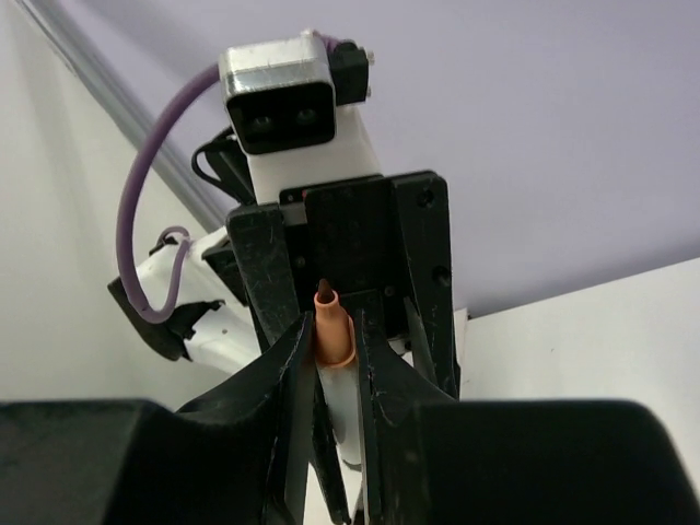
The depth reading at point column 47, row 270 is ninety centimetres.
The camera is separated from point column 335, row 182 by nineteen centimetres.
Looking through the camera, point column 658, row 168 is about fifty centimetres away.
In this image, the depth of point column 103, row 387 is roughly one hundred five centimetres.
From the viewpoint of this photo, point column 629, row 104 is forty-eight centimetres away.
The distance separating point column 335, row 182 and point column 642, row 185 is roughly forty-nine centimetres.
